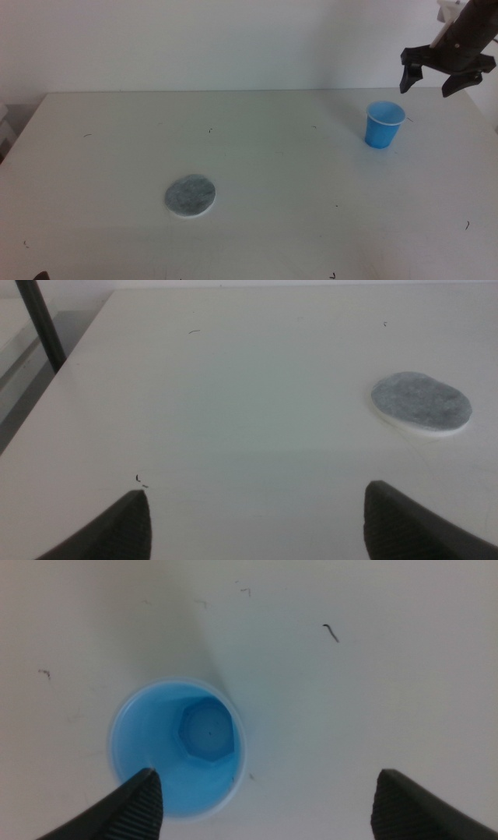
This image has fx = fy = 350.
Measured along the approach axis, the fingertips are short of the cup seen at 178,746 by 11.9 cm.
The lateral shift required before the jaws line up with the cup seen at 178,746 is 5.5 cm left.
